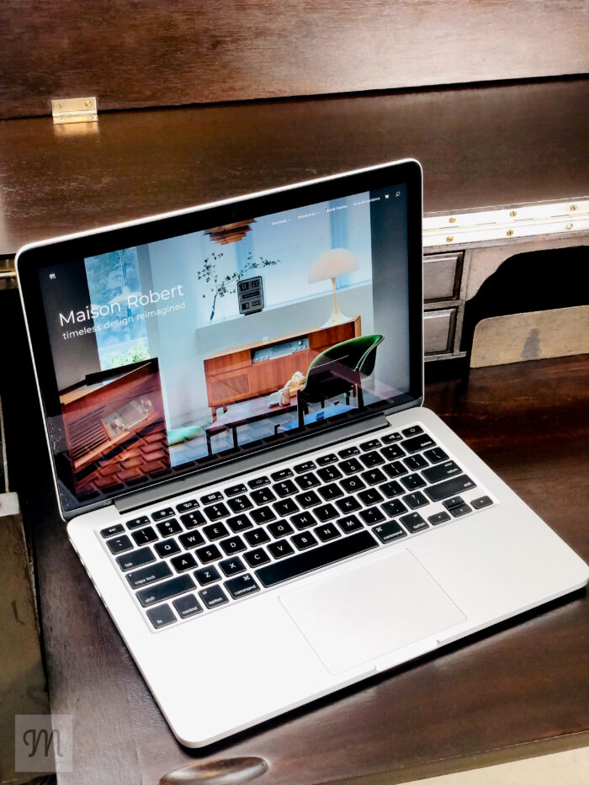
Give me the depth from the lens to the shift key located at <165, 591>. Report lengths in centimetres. Looks like 85.7 centimeters.
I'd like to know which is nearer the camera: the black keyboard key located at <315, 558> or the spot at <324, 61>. The black keyboard key located at <315, 558> is closest.
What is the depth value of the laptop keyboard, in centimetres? 90.5 centimeters from the camera.
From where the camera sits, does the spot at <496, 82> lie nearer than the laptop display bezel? no
